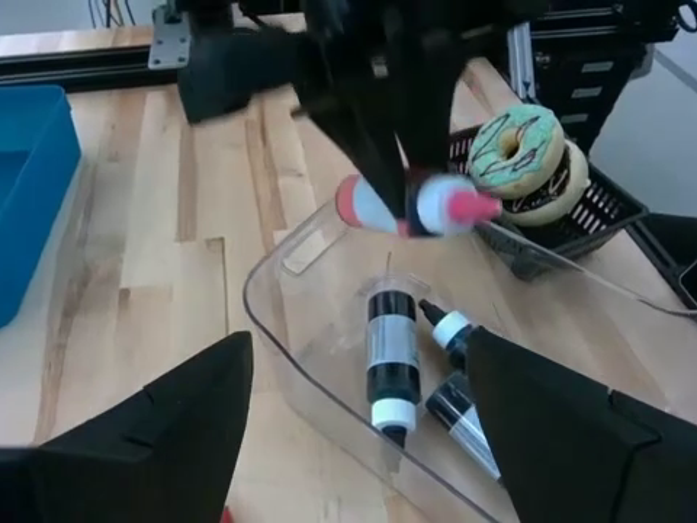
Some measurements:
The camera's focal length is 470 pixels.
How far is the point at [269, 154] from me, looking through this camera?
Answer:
Approximately 49.4 cm.
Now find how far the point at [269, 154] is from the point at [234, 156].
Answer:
About 3.7 cm.
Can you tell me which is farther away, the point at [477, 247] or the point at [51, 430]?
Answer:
The point at [477, 247] is further.
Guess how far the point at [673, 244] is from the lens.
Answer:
I'd estimate 42.0 cm.
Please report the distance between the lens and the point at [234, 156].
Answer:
49.1 cm or so.
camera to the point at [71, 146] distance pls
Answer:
About 45.8 cm.
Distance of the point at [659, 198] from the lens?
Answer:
Its depth is about 165.6 cm.
